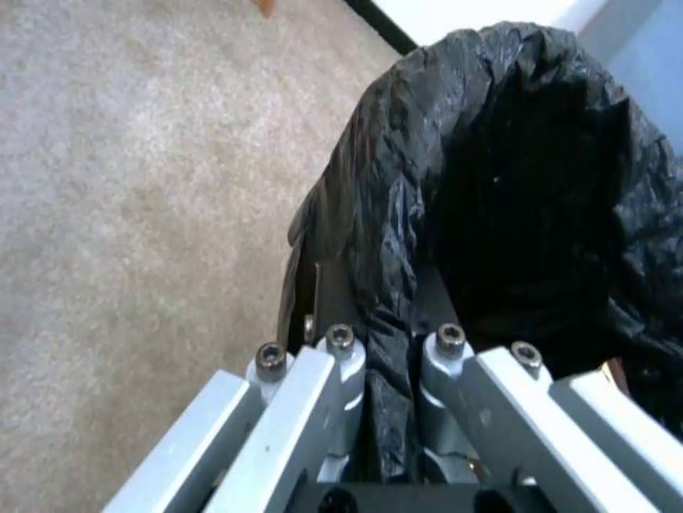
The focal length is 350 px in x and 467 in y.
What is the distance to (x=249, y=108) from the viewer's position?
23.15 inches

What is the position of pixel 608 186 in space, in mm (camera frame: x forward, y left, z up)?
(181, -139, 27)

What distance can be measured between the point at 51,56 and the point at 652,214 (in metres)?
0.59

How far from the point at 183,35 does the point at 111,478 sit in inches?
19.66

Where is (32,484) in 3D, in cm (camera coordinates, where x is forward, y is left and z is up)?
(26.4, 23.8, -13.2)

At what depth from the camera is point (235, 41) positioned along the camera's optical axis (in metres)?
0.64

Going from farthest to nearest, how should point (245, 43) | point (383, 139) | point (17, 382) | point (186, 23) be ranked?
point (245, 43) > point (186, 23) > point (17, 382) > point (383, 139)

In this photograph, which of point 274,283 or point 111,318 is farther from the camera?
point 274,283

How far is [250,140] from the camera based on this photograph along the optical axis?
0.56 meters

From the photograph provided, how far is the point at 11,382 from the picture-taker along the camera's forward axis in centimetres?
28.0

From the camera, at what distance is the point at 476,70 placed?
135mm

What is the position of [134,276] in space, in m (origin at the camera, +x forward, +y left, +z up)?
(0.369, 0.223, -0.016)

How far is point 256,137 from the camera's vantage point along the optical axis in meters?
0.57

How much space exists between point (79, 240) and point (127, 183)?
0.08m

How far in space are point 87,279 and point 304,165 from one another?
1.160ft

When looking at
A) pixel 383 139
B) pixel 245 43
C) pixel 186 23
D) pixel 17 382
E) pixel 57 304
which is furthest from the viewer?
pixel 245 43

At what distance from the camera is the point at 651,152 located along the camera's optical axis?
173 mm

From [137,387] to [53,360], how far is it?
69 millimetres

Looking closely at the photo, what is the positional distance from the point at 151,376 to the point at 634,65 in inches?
49.55

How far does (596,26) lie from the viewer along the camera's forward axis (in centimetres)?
100.4

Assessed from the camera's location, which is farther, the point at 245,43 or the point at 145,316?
the point at 245,43

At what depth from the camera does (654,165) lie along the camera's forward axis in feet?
0.57

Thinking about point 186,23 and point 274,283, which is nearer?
point 274,283
